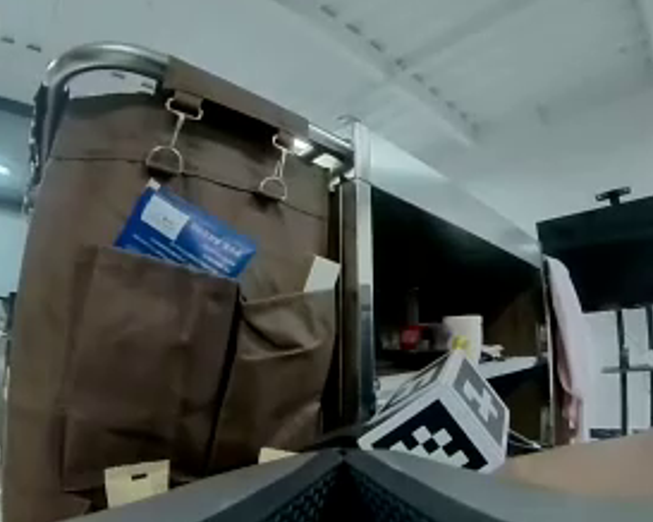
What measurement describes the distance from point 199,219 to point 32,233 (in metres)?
0.146

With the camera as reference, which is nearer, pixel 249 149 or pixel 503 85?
pixel 249 149

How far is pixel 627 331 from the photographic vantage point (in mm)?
2472

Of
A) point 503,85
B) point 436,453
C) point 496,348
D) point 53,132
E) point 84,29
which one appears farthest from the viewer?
point 503,85

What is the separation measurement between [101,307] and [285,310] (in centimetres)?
13.6

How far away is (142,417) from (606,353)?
354.2 cm

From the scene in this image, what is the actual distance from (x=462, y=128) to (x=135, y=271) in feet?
13.170

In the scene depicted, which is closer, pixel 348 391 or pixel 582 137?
pixel 348 391

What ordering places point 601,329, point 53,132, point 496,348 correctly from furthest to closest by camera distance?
point 601,329 → point 496,348 → point 53,132

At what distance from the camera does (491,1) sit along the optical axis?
2112mm

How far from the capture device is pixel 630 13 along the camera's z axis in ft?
6.129

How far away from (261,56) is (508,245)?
2494 millimetres

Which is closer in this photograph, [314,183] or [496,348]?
[314,183]

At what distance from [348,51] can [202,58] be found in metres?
1.090

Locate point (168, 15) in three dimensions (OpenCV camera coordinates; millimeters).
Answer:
(-1050, -1609, 2033)

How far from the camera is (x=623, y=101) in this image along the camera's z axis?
2.701m

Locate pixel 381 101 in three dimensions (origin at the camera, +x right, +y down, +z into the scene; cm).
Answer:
(49.0, -146.2, 312.7)

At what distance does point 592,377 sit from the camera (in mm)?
992

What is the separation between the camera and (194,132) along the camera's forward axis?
0.310 meters

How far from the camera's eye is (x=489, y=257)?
735 mm

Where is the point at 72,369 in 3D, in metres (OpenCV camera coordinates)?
(-0.178, 0.074, 0.220)

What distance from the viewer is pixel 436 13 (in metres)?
2.296

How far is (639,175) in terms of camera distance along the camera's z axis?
8.311 ft
